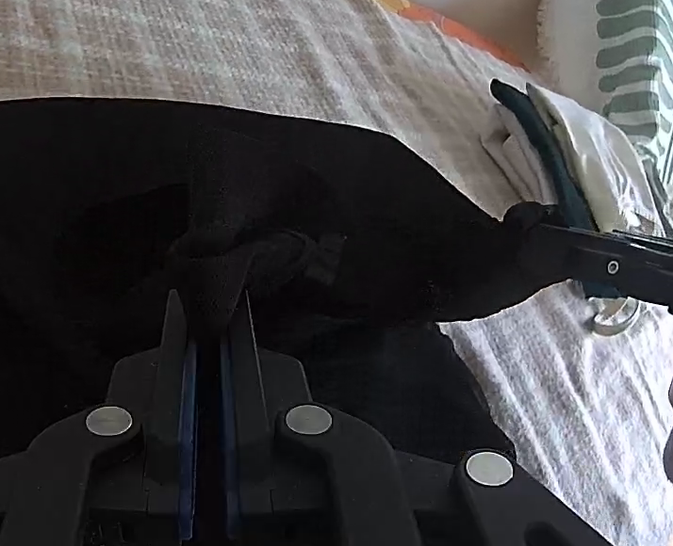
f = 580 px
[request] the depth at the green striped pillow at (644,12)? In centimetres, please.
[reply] 80.1 cm
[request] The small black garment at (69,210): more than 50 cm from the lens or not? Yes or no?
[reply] No
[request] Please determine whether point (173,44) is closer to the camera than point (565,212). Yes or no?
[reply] Yes
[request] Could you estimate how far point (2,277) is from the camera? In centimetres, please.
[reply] 17.0 cm
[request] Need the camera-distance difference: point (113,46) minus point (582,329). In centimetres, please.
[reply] -15.7 cm
